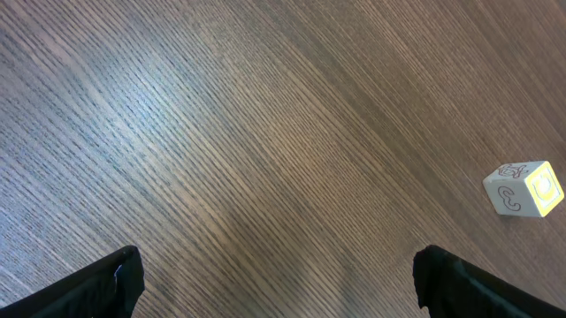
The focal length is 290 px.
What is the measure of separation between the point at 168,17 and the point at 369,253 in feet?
0.622

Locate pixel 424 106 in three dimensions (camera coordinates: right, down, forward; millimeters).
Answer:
(106, -41, 216)

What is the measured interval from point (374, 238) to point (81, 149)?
17.6 centimetres

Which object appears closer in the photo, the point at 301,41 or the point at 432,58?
the point at 301,41

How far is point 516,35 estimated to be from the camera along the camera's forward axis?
10.28 inches

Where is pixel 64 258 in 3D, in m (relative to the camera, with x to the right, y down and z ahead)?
(-0.104, 0.047, 0.134)

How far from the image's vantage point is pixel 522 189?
19.7 cm

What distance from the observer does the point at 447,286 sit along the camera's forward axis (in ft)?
0.265

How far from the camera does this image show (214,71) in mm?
170

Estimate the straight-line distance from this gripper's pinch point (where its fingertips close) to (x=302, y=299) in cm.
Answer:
8.8

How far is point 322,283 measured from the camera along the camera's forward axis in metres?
0.173

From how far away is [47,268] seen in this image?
13.2cm

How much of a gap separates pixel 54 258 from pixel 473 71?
12.20 inches

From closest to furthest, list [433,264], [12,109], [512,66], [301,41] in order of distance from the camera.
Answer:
[433,264] < [12,109] < [301,41] < [512,66]

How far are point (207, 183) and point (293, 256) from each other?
6.6 cm

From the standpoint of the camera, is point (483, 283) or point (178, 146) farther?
point (178, 146)

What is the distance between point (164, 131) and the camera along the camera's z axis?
0.513 ft

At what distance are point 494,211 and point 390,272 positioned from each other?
0.108m

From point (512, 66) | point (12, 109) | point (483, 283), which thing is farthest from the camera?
point (512, 66)

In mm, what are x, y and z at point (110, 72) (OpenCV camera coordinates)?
(-93, -46, 152)

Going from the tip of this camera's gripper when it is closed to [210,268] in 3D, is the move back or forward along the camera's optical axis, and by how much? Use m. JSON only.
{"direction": "forward", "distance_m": 0.059}

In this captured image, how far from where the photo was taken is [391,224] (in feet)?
0.634

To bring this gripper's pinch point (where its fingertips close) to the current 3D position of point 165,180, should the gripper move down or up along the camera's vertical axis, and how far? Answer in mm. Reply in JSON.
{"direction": "up", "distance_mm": 23}

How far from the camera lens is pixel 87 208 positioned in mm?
140

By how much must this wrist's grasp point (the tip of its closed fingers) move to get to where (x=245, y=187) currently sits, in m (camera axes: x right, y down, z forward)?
(-0.022, -0.018, 0.071)

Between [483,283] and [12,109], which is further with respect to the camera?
[12,109]

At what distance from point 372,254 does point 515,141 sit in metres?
0.169
